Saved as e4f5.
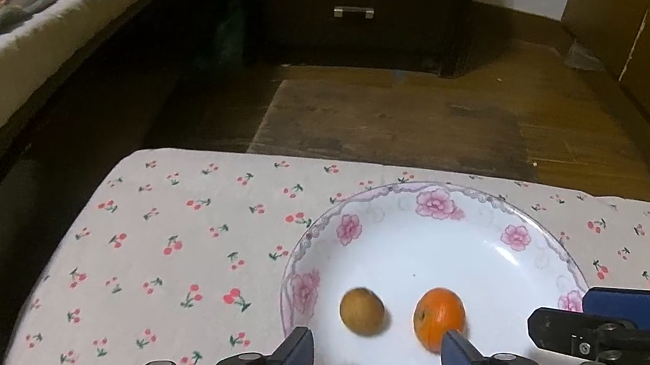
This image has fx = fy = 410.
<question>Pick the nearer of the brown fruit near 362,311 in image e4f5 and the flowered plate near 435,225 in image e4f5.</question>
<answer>the brown fruit</answer>
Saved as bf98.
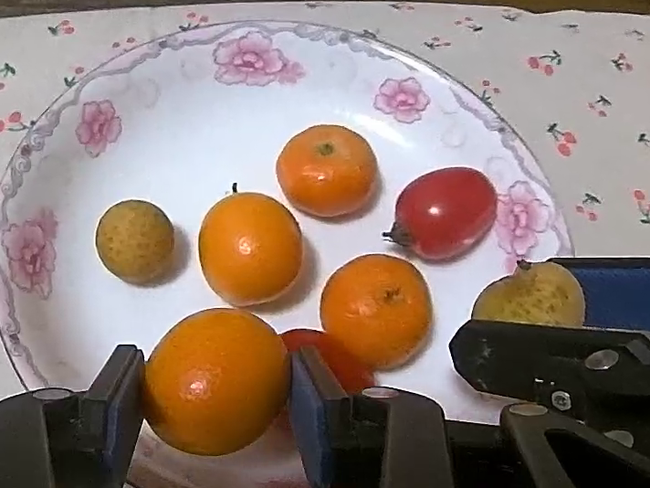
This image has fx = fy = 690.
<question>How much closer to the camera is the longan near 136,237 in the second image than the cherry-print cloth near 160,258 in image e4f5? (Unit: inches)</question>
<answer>1.9 in</answer>
